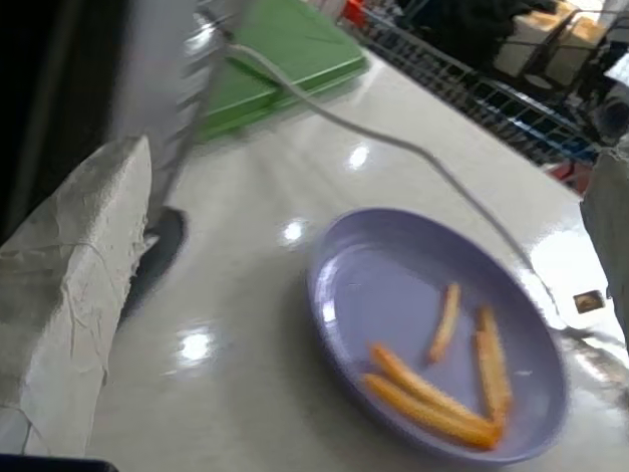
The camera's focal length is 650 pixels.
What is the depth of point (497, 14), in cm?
99.9
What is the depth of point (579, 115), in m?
1.008
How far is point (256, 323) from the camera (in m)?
0.406
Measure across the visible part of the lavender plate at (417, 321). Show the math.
Real span: about 19.5 cm
Endpoints: (323, 236), (552, 443)
Apparent span = sqrt((552 - 323)^2 + (443 - 236)^2) = 309 px
